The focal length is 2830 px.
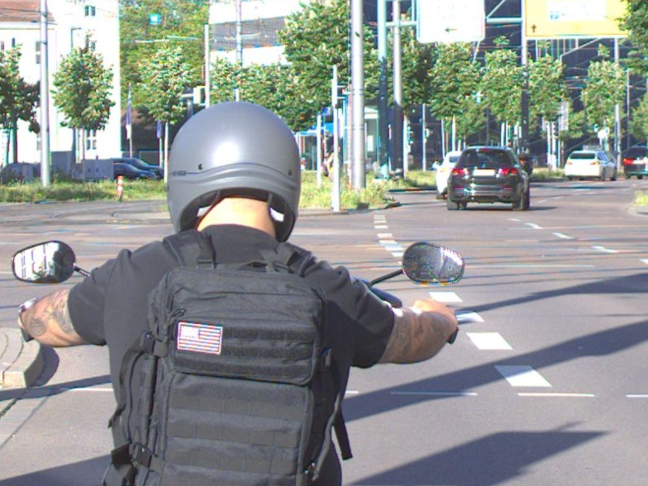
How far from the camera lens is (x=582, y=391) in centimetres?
1757

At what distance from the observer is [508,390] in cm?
1750

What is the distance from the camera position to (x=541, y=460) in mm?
13674

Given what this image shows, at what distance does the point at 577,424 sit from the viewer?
15534 mm

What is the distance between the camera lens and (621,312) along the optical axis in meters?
24.8
